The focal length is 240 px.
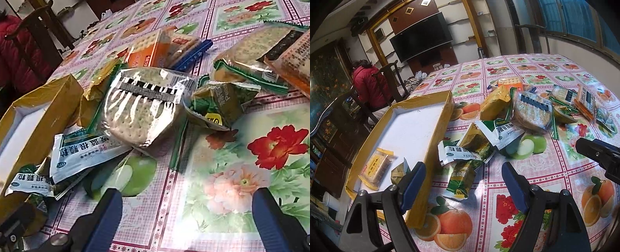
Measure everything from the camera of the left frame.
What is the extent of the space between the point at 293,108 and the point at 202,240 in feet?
0.366

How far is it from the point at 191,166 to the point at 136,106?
70 millimetres

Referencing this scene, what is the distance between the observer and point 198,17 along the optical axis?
35.5 centimetres

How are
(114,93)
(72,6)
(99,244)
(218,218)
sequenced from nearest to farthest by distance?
(99,244)
(218,218)
(114,93)
(72,6)

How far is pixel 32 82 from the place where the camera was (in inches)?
53.16

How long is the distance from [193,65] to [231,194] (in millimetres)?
161

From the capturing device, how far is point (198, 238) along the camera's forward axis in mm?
130

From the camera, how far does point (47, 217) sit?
21.6 centimetres

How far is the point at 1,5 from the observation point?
2.427 meters

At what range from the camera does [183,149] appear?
0.185 meters

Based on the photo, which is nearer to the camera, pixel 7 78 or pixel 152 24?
pixel 152 24

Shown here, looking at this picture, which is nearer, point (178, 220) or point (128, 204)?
point (178, 220)

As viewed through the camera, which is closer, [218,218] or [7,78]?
[218,218]

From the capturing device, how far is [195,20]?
0.348m

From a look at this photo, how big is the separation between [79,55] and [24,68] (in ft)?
3.145

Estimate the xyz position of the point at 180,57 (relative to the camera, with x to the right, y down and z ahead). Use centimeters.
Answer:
(2.7, -7.4, 25.3)

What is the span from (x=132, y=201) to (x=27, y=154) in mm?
175

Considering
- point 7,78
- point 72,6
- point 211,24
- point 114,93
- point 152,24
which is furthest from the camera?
point 72,6

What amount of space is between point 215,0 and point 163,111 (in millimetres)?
295

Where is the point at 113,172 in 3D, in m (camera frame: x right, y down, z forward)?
(-0.038, 0.042, 0.212)

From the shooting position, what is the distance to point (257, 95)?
0.181 metres

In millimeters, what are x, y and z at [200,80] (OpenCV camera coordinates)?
(37, -38, 196)

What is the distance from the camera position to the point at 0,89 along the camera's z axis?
153.4cm
